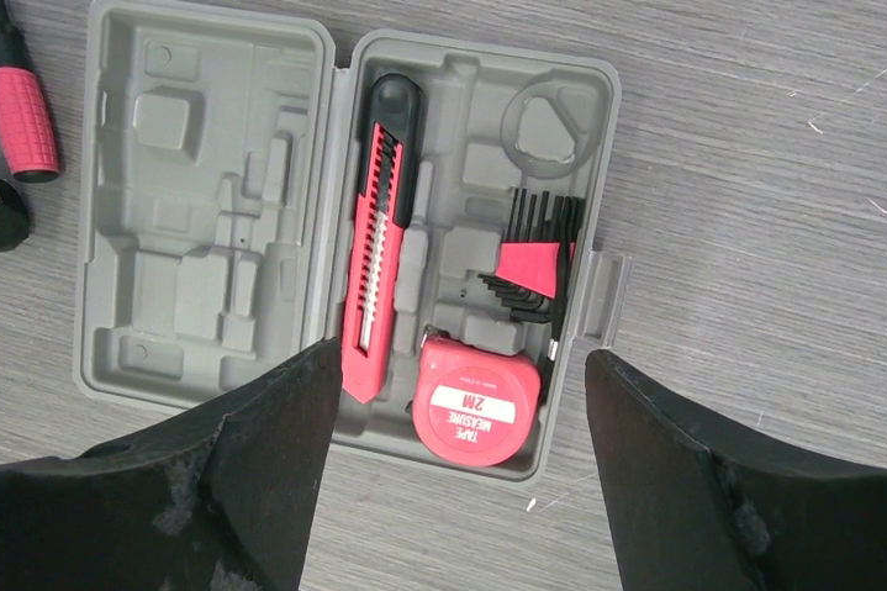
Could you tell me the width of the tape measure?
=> 5.7 centimeters
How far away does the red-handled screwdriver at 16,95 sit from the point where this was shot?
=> 26.7 centimeters
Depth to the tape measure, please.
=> 25.4 centimeters
